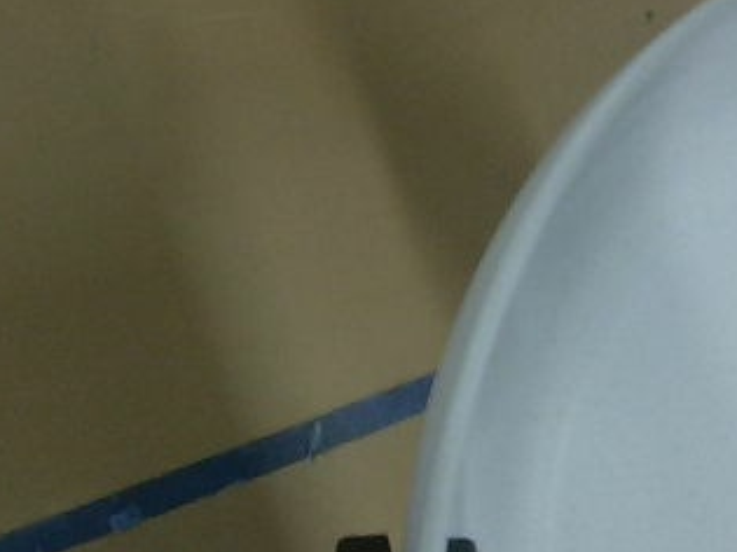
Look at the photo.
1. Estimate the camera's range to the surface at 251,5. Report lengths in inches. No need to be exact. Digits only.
10
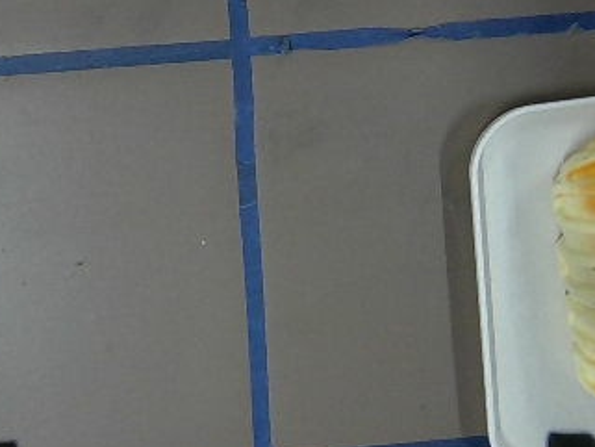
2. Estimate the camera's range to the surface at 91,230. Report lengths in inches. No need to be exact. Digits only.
18
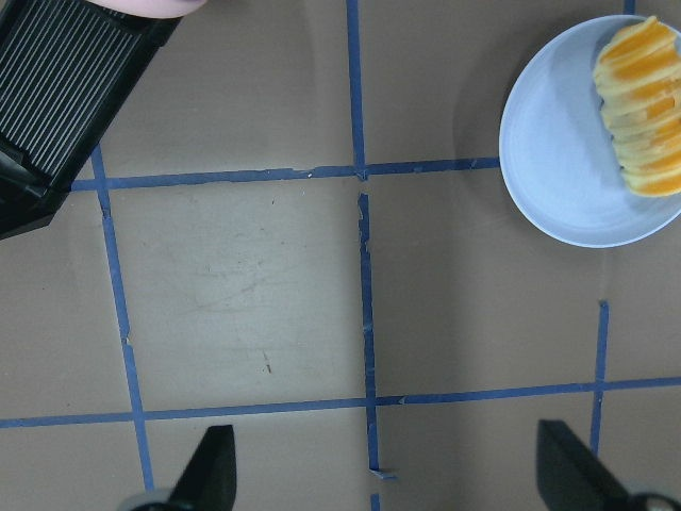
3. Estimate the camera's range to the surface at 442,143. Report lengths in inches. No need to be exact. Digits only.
18
